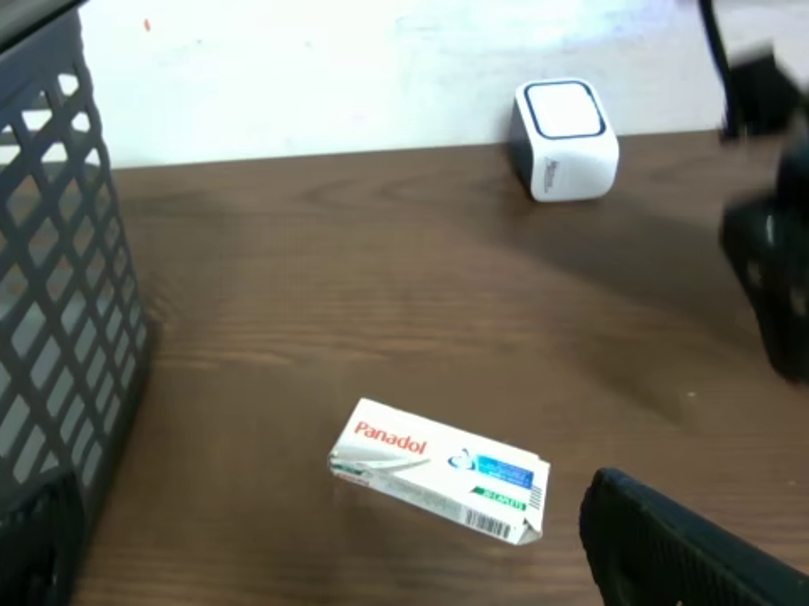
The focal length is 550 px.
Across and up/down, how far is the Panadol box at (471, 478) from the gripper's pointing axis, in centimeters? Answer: The sideways and vertical offset from the gripper's axis to the Panadol box at (471, 478) is 8.3 cm right and 16.7 cm down.
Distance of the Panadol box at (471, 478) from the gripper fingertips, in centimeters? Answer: The Panadol box at (471, 478) lies roughly 25.7 cm from the fingertips.
